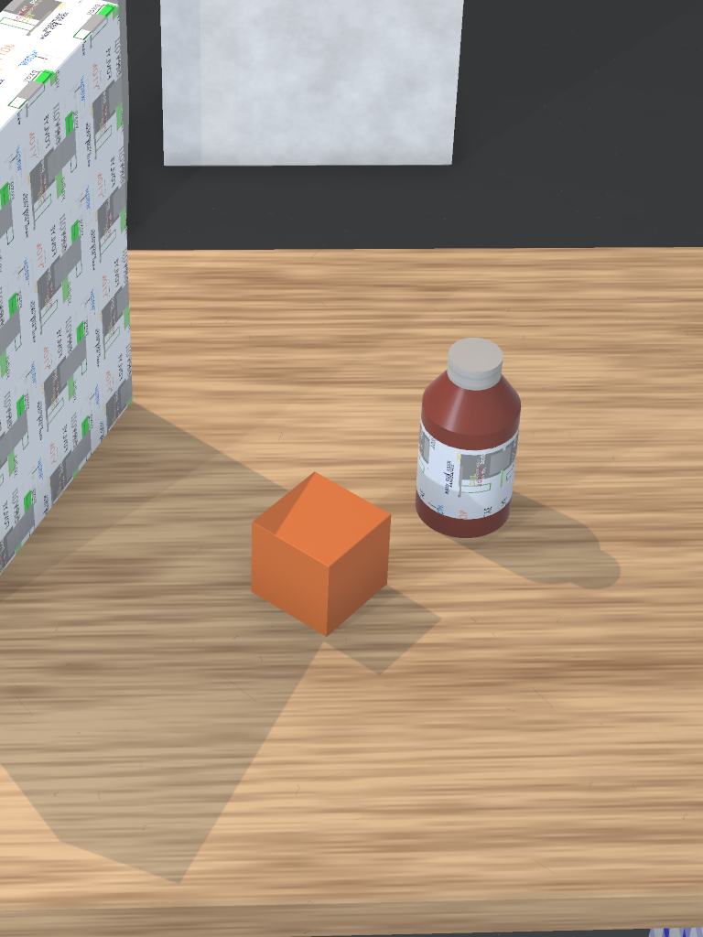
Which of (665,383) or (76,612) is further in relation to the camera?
(665,383)

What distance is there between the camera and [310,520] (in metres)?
1.342

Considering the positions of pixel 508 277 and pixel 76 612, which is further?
pixel 508 277

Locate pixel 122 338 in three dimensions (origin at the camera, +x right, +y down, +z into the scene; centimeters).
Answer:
(-13.4, -7.6, 144.8)

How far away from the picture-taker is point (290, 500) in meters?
1.353

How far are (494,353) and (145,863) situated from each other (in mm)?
342

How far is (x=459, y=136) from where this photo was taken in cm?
317.7

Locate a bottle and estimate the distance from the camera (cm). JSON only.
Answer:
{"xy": [468, 443], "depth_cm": 136.5}

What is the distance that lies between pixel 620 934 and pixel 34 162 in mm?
1206

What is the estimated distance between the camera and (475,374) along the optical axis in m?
1.348

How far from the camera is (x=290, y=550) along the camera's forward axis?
1.330m

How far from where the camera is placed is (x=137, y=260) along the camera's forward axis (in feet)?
5.239

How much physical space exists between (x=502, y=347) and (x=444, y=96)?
5.118ft

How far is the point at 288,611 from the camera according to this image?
1.362 meters

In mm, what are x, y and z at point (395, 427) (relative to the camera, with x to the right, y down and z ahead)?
(27, -24, 1483)

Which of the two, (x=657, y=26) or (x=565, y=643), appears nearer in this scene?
(x=565, y=643)

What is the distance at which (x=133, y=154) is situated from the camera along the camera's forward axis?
3.125m

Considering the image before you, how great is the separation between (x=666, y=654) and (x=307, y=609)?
198 millimetres
